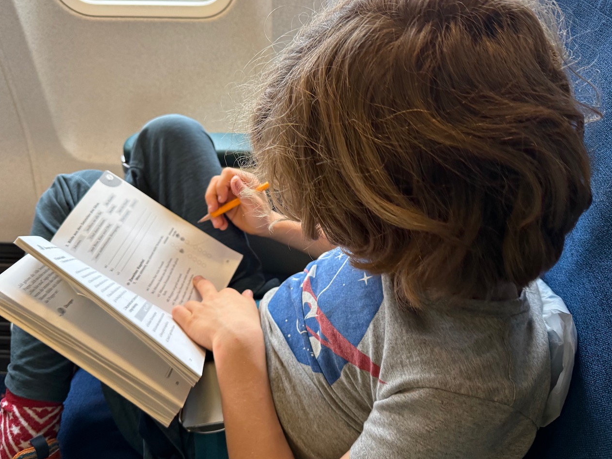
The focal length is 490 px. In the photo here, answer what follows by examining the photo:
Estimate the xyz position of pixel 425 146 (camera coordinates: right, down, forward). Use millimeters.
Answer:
(99, -69, 406)

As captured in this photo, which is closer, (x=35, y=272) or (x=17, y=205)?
(x=35, y=272)

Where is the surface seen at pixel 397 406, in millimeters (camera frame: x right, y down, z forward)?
(87, 170, 472)

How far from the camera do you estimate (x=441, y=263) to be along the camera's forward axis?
0.44 m

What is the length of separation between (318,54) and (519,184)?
8.2 inches

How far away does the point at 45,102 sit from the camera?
1417 millimetres

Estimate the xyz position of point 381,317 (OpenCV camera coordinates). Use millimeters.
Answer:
(84, 99, 549)

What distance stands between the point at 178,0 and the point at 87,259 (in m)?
0.89

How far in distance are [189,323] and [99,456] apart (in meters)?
0.24

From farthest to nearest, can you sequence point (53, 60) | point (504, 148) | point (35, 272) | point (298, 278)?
point (53, 60), point (298, 278), point (35, 272), point (504, 148)

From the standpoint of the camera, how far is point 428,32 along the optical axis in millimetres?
404

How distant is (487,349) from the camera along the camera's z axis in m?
0.47

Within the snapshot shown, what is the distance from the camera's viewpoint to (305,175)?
0.47m

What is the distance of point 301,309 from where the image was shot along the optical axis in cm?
67

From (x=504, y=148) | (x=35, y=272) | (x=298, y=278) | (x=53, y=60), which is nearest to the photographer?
(x=504, y=148)

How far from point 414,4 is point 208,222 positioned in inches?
20.9

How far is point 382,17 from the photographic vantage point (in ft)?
1.39

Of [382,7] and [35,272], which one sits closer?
[382,7]

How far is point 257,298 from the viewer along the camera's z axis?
0.86 metres

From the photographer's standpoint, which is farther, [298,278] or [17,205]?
[17,205]

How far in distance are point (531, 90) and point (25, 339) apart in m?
0.76

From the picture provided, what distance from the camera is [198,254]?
81 cm

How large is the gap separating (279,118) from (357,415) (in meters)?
0.34
